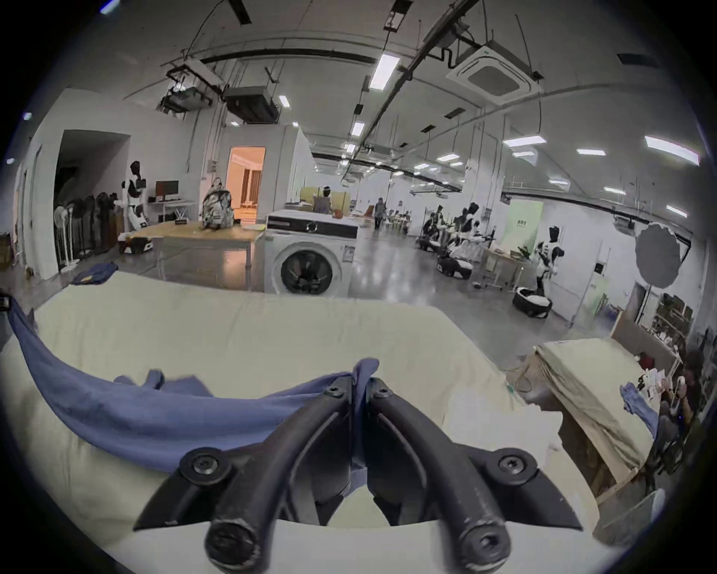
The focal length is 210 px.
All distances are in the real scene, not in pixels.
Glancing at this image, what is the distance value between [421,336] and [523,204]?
499.4 cm

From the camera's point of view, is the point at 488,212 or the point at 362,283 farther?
the point at 488,212

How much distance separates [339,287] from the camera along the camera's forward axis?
1446 millimetres

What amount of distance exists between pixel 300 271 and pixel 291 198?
5.585 metres

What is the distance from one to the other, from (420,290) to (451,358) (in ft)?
8.324

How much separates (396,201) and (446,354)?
7330 mm

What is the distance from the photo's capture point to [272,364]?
1.582ft

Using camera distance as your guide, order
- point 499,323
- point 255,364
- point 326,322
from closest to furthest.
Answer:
point 255,364
point 326,322
point 499,323

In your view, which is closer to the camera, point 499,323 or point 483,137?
point 499,323

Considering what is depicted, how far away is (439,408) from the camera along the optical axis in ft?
1.401

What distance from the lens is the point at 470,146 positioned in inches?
212.66

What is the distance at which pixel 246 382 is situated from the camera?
0.409 metres

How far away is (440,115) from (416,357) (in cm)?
887.9

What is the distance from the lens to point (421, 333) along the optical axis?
74.5 centimetres

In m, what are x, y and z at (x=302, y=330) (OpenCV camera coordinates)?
(-0.175, 0.134, 0.640)

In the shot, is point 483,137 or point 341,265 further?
point 483,137

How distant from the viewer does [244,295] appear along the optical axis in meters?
0.778

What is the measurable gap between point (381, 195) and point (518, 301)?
18.660 feet

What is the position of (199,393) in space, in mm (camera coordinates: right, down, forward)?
(-343, 230, 338)

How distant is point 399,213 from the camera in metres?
7.231

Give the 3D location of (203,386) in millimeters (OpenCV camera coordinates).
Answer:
(-345, 221, 357)

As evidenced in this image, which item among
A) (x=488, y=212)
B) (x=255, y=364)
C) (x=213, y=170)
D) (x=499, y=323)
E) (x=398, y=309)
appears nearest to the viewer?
(x=255, y=364)

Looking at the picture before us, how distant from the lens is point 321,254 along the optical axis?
1.346 m
